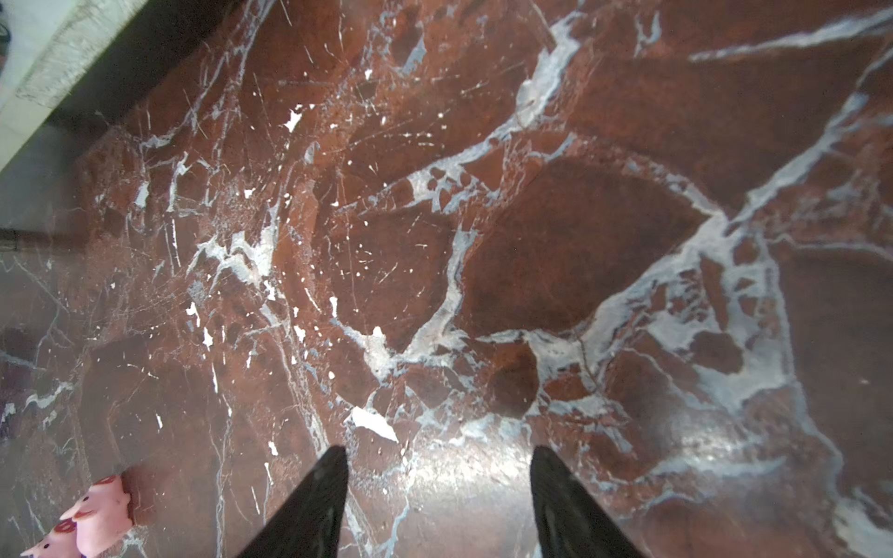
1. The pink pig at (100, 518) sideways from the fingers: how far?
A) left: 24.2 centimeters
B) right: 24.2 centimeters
A
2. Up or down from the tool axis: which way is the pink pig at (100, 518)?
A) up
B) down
B
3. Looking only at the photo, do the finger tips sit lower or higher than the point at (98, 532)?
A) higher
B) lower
A
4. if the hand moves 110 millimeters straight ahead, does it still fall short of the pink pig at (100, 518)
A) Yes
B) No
B
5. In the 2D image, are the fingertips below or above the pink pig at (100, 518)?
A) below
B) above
B
